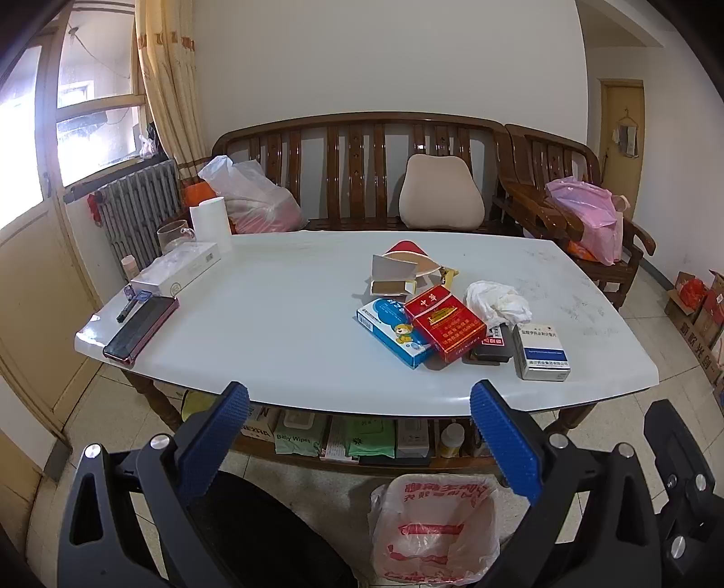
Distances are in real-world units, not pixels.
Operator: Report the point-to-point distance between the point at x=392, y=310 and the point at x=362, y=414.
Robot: 14.3 cm
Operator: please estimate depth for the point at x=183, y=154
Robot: 110.2 cm
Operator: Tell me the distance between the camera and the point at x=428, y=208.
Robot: 120.5 cm
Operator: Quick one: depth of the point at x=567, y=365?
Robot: 25.4 cm
